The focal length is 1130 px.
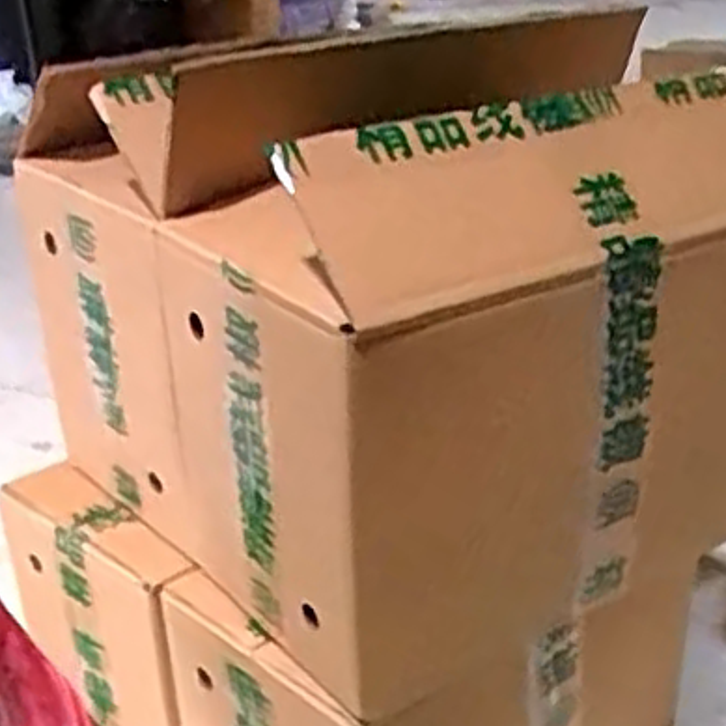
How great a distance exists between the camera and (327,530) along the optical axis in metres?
0.581

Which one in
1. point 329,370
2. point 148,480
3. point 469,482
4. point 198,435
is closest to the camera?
point 329,370

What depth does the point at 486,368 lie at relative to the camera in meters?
0.559

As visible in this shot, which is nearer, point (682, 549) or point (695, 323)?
point (695, 323)

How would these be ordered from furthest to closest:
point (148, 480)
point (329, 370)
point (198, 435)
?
point (148, 480) → point (198, 435) → point (329, 370)

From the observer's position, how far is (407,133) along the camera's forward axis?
1.891ft

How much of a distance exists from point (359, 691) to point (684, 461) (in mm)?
298

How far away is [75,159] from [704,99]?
1.282ft

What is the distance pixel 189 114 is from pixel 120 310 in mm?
168

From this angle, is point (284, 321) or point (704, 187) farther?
point (704, 187)

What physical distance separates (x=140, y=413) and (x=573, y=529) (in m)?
0.293

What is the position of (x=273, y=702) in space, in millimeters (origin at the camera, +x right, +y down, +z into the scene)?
(-54, 203, 664)

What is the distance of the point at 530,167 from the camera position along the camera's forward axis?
60.2 cm

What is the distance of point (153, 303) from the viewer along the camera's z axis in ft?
2.250

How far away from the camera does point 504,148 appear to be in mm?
604

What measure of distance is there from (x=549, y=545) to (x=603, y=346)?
0.120 metres

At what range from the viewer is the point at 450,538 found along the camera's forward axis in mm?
600

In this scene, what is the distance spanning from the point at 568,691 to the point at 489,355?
1.014ft

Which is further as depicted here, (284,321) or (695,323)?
(695,323)

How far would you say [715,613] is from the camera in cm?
108.9

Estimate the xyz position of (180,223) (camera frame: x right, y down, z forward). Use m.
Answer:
(-0.100, -0.075, 0.643)

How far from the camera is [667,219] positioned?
2.046ft

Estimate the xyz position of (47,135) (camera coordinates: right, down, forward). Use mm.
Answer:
(-205, -147, 779)
